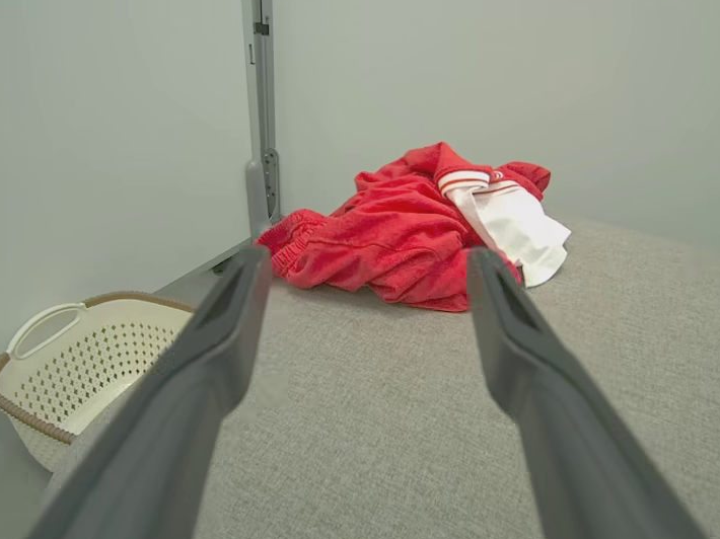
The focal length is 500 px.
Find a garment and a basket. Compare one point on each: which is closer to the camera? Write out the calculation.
Garment: pixel (405, 244), depth: about 35.3 cm
Basket: pixel (50, 395), depth: about 70.1 cm
Compare the depths: 35.3 < 70.1
Closer: garment
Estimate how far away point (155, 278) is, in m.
0.867
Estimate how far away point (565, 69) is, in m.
0.760
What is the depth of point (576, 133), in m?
0.785
